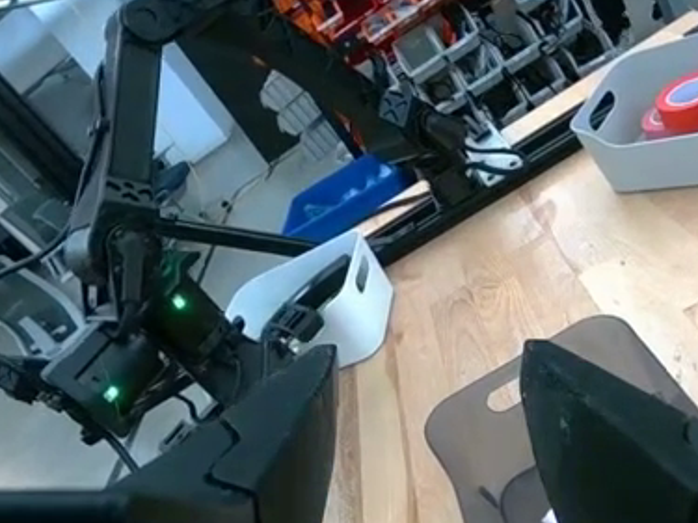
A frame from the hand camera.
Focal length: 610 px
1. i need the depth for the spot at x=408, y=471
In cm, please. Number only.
47
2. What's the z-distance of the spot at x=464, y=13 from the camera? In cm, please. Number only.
226
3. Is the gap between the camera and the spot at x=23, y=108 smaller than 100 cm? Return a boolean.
true
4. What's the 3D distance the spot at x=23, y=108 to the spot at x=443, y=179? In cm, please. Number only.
48
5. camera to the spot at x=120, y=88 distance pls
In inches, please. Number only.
19
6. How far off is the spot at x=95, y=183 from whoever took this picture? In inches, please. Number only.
19
